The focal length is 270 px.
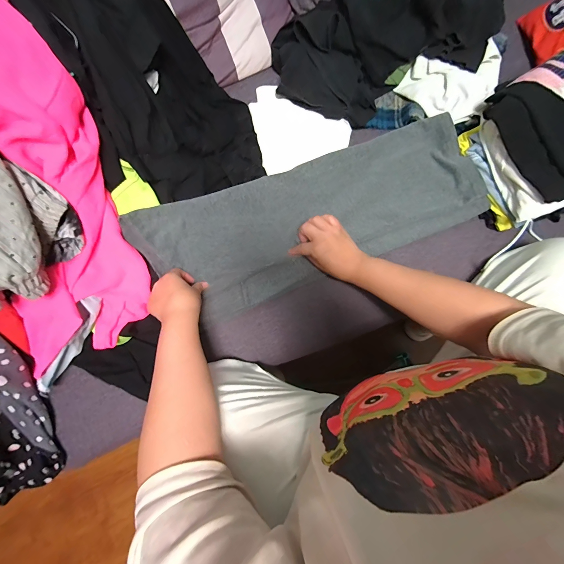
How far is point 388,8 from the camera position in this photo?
50.3 cm

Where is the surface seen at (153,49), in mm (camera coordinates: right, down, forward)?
(-216, -392, 456)

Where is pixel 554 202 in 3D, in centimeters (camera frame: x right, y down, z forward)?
(46.6, -13.6, 46.4)

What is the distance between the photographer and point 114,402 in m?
0.514

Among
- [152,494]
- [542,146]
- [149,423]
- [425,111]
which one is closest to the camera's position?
[152,494]

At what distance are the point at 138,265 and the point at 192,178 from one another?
20.4 centimetres

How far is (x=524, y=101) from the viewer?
18.14 inches

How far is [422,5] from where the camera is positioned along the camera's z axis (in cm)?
50.3

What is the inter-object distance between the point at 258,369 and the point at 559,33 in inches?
37.31

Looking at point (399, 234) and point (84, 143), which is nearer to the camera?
point (84, 143)

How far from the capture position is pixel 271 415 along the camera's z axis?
409 mm

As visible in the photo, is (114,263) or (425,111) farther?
(425,111)

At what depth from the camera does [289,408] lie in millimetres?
429

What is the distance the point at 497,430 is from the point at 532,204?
1.525 ft

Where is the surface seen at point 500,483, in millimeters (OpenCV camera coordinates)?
(154, 141, 191)

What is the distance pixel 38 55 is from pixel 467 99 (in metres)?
0.752

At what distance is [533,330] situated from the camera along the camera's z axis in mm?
293

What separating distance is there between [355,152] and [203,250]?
383mm

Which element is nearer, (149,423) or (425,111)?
(149,423)

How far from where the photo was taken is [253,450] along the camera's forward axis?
0.366m

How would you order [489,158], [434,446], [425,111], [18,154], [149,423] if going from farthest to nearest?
[425,111], [489,158], [18,154], [149,423], [434,446]

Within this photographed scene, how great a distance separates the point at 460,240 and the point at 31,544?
146.7 cm

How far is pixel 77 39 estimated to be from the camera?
15.35 inches
